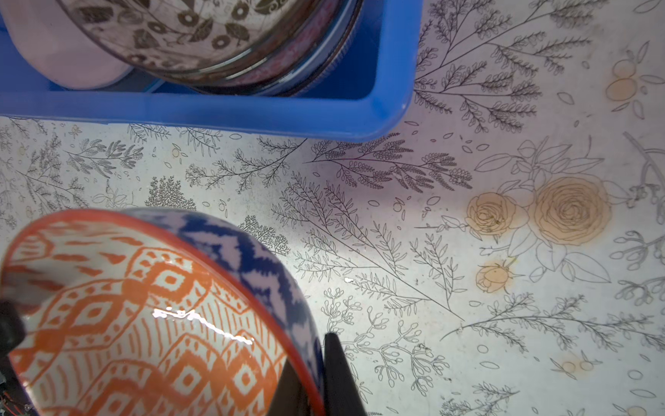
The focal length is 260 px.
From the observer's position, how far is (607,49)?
0.490 feet

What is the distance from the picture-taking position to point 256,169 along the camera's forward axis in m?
0.208

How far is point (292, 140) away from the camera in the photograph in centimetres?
19.8

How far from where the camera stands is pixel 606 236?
161 millimetres

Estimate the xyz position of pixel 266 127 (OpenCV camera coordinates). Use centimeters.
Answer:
(-2.6, -2.9, 9.7)

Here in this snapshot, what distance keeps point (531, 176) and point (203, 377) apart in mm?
211

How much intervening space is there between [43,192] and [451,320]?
43.5 cm

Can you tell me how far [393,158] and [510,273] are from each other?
0.336ft

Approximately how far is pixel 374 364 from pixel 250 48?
0.213 metres

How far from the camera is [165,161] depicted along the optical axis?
0.751 ft

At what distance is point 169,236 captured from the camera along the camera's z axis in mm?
59

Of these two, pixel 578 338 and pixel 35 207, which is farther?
pixel 35 207

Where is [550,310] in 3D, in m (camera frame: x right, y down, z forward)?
(0.137, 0.061, 0.173)

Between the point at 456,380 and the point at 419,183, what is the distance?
5.32 inches

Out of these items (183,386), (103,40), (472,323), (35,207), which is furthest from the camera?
(35,207)

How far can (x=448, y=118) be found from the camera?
171 mm

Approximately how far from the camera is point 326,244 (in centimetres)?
20.2

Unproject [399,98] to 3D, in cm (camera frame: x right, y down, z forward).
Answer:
(2.2, -3.3, 8.5)

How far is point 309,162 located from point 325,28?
104 millimetres

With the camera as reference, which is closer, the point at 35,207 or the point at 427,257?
the point at 427,257

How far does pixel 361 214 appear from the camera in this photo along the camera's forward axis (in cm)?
19.3

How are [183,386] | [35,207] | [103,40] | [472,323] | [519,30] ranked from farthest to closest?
1. [35,207]
2. [472,323]
3. [519,30]
4. [183,386]
5. [103,40]

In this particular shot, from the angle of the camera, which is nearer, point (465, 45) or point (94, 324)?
point (94, 324)
